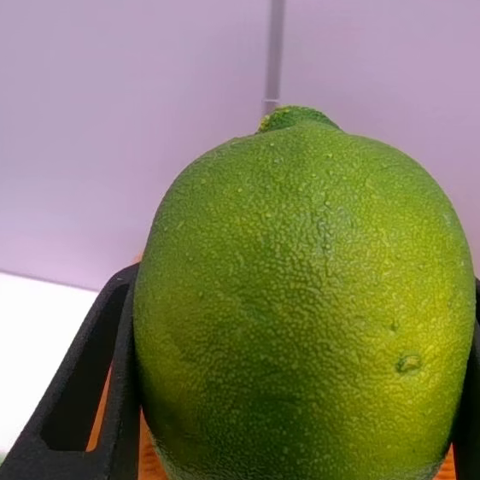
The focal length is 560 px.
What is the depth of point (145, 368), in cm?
10.4
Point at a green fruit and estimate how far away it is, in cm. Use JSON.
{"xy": [307, 295], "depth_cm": 8.6}
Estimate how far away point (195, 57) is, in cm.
30.6
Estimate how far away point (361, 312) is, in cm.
8.6
